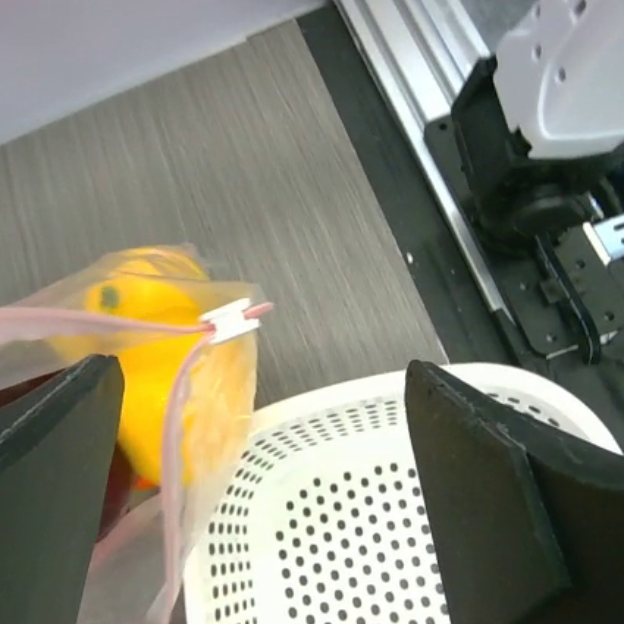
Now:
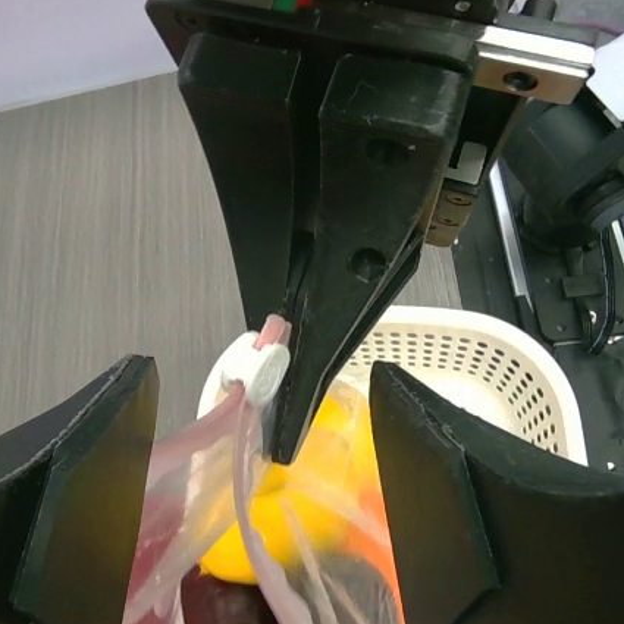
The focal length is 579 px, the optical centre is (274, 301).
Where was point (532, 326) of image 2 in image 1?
[518, 341]
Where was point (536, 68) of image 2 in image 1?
moved
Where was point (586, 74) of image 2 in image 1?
moved
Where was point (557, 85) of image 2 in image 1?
moved
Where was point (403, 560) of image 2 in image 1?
on the gripper
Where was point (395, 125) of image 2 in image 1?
moved
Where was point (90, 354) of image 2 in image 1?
hidden
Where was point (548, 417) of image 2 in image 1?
hidden
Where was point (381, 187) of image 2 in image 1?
moved
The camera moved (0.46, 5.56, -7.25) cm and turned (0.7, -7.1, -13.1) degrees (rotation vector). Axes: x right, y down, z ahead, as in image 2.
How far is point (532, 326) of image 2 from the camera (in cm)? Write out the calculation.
In image 1: (518, 341)
Lens distortion: small
With the camera's turn undone = (518, 341) rotated by (-0.7, 7.1, 13.1) degrees = (590, 417)
Parallax in y = 417 - 326 = 91 px
Pixels from centre = 417 - 301 = 116 px
Depth = (focal length × move down - pixels from centre × move ahead) / parallax = (579 × 5.56 - 116 × (-7.25)) / 91 = (3219.24 - (-841)) / 91 = 4060.24 / 91 = 44.6 cm
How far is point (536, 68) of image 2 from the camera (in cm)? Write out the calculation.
In image 1: it moved, so can't triangulate
Depth ≈ 9.6 cm
